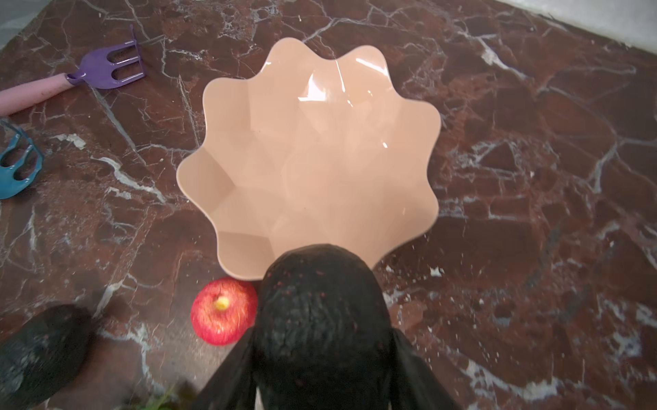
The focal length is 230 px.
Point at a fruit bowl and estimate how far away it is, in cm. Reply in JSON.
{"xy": [306, 168], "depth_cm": 28.1}
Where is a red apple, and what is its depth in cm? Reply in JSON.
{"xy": [224, 306], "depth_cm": 20.5}
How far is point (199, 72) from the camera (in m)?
0.334
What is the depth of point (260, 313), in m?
0.083
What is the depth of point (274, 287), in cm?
8.4
